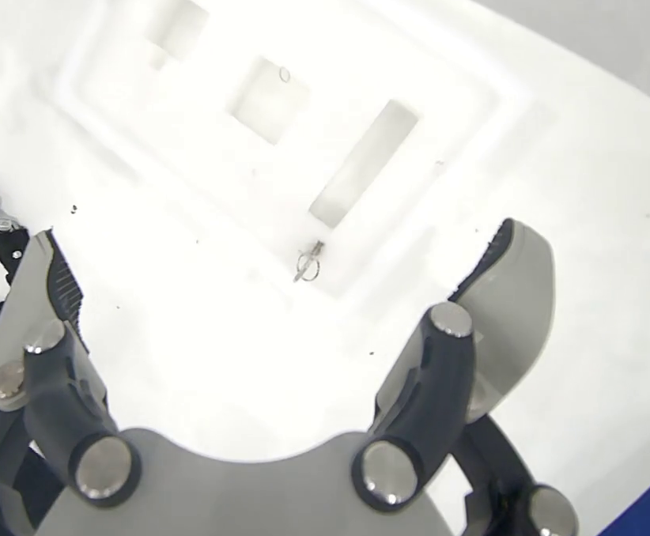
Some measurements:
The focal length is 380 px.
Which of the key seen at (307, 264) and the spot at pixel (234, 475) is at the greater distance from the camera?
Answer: the key seen at (307, 264)
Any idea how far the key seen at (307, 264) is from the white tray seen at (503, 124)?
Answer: about 0.160 meters
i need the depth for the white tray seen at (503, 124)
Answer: about 0.249 meters
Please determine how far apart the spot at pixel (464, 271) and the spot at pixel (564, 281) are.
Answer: about 0.071 meters
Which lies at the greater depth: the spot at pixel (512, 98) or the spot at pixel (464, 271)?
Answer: the spot at pixel (464, 271)
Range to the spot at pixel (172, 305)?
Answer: about 0.345 meters
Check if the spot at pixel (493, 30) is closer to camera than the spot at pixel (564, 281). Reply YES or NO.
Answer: YES
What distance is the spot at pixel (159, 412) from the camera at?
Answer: about 0.378 meters
